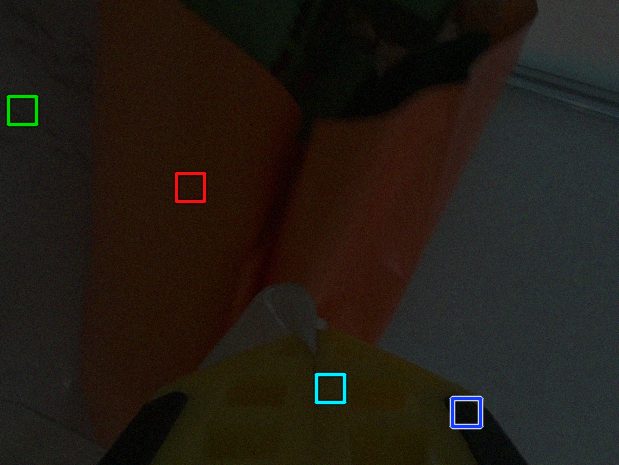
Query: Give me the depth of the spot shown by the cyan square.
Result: 6.7 cm or so.
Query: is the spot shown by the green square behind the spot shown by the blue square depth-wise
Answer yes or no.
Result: yes
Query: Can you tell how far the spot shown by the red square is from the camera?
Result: 10.4 cm, roughly.
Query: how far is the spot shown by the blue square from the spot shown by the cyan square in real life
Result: That's roughly 2.1 cm.
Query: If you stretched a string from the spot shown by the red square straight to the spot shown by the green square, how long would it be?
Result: Around 4.7 cm.
